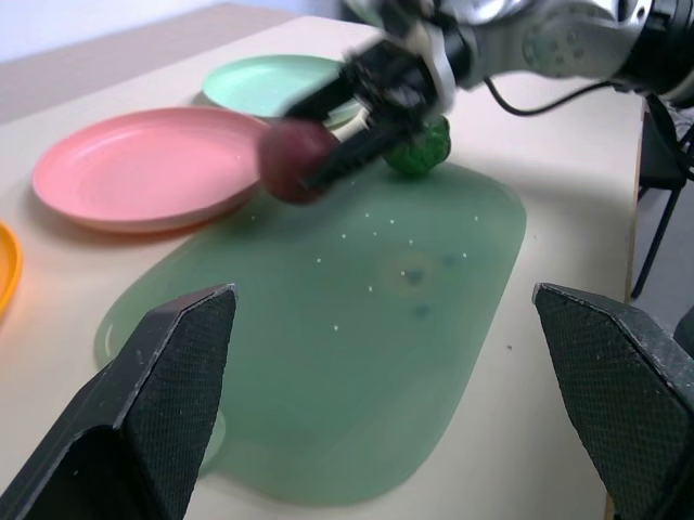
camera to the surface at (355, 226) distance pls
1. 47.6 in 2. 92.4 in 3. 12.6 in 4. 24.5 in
3
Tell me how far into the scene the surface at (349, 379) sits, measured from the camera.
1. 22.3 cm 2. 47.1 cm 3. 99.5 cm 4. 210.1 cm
1
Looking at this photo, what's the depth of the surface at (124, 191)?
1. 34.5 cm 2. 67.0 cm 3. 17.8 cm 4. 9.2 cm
1
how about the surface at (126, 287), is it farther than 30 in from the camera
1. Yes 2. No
2
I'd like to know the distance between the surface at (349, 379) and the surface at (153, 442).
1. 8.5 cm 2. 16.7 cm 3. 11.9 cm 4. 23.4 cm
2
